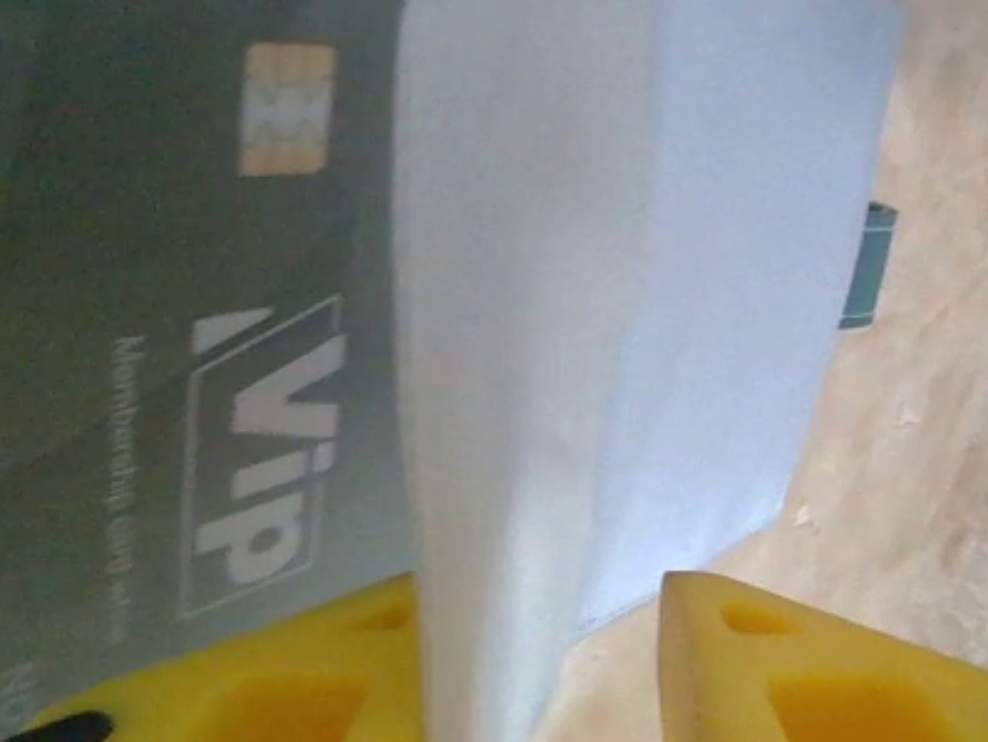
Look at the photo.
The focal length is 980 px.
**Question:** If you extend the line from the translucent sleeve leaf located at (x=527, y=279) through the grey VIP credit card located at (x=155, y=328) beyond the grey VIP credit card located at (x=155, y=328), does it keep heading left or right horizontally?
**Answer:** left

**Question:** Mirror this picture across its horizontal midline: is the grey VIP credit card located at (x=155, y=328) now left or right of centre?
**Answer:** left

